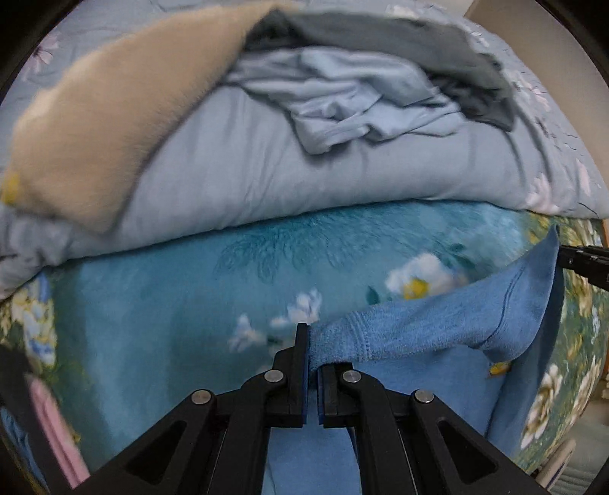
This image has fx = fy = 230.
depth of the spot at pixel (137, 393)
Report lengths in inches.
roughly 6.4 in
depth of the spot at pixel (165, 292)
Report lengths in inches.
roughly 7.4 in
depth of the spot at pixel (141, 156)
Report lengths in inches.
roughly 5.5 in
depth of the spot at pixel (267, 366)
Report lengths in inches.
roughly 7.4 in
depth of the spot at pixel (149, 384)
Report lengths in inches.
roughly 6.6 in
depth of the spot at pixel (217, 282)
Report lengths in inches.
roughly 7.8 in
